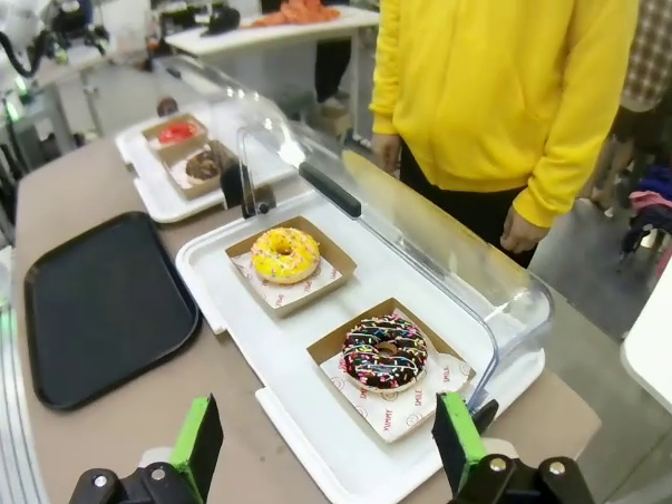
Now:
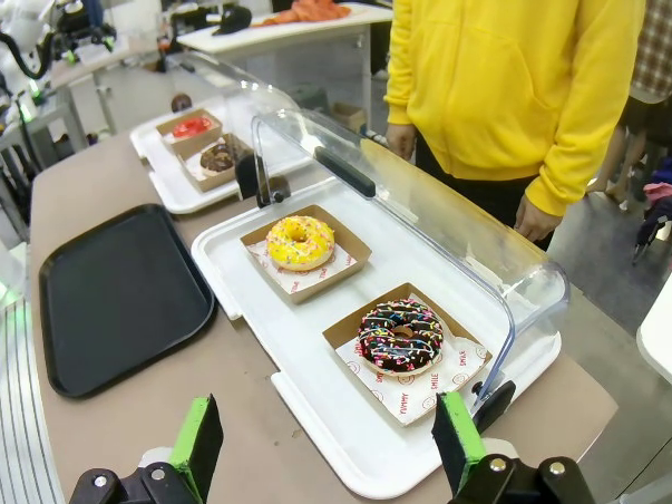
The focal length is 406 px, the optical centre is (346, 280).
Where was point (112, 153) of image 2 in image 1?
[97, 157]
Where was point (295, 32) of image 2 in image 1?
[283, 35]
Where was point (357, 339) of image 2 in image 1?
[341, 355]
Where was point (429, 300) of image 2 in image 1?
[414, 316]
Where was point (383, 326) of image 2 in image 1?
[368, 342]
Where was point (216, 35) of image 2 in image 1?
[204, 36]
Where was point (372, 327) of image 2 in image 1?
[357, 343]
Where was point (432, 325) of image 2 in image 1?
[417, 341]
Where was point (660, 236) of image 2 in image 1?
[645, 244]
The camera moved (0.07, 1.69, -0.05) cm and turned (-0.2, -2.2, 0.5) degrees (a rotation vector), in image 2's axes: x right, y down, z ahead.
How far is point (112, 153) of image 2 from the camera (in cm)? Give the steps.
Same point in image 1: (97, 157)
Lens distortion: too large to triangulate
Depth by eye ≈ 86.4 cm
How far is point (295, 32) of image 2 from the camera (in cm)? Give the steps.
Same point in image 1: (283, 35)
Lens distortion: too large to triangulate
Depth by eye ≈ 150.9 cm
